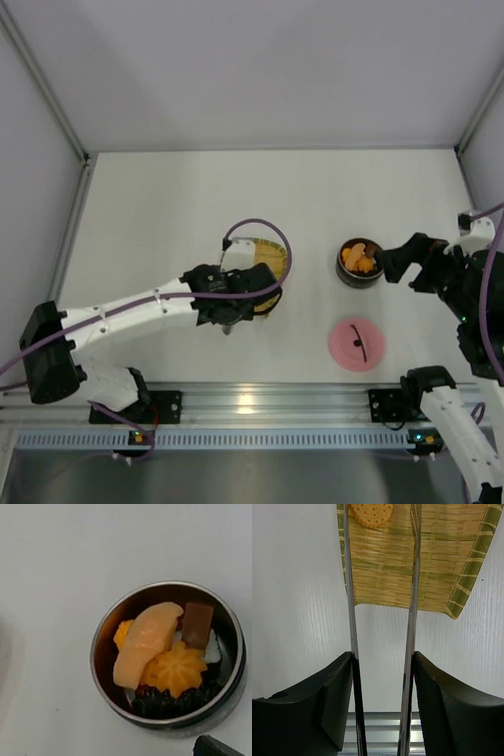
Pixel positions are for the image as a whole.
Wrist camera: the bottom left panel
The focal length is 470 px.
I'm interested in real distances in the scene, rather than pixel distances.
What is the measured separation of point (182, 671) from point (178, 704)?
0.025 meters

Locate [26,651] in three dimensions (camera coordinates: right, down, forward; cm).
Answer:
(-10.4, 2.2, 48.1)

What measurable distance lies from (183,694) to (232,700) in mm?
39

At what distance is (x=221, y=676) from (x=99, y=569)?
18.4 centimetres

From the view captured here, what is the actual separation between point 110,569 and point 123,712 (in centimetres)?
18.4

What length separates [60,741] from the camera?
0.430m

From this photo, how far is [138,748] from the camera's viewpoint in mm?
407

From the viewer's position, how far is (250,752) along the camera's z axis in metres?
0.380

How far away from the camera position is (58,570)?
0.510 metres

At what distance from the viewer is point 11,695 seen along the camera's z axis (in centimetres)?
46.6

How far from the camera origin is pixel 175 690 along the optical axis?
0.365m

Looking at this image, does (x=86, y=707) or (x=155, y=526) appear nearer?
(x=86, y=707)

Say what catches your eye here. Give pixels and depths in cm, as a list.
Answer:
- lunch box [170, 726]: 35.4 cm
- food [148, 643]: 37.5 cm

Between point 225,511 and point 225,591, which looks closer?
point 225,591

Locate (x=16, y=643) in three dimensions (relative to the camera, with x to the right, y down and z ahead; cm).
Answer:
(-11.7, 1.4, 49.0)

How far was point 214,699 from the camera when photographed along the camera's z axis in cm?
33.9

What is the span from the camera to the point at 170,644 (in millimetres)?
383

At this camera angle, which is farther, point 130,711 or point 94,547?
point 94,547
